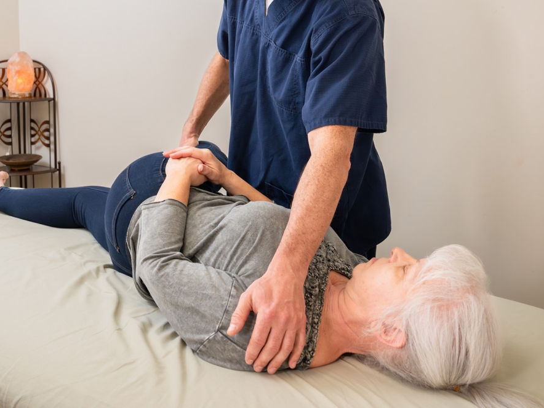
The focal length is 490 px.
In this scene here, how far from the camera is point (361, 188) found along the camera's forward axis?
5.33ft

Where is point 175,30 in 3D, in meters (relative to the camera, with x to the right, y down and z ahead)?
(-0.53, -0.96, 2.69)

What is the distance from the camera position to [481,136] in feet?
6.80

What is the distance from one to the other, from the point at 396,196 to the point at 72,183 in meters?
2.20

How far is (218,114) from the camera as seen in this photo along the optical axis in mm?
2666

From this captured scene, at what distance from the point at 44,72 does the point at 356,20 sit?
2709 millimetres

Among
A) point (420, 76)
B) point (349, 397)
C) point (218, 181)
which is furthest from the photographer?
point (420, 76)

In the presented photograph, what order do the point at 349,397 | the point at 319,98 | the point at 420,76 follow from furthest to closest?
1. the point at 420,76
2. the point at 319,98
3. the point at 349,397

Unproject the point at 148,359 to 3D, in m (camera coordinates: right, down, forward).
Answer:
(-0.28, 0.35, 1.09)

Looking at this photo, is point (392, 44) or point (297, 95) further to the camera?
point (392, 44)

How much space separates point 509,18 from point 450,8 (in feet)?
0.75

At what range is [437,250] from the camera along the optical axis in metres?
1.19

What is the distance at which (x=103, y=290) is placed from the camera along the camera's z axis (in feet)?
4.65

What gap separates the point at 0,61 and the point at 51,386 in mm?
2773

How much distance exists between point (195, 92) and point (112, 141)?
72cm

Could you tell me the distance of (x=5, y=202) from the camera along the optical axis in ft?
6.39

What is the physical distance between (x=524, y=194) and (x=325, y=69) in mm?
1232

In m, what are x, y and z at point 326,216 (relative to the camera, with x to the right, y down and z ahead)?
(0.12, 0.03, 1.13)

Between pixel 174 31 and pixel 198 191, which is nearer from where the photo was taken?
pixel 198 191

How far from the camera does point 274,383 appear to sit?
3.49 feet

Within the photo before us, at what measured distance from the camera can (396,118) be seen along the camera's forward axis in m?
2.24

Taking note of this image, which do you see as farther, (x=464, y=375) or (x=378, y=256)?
(x=378, y=256)

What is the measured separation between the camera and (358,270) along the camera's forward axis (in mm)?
1241
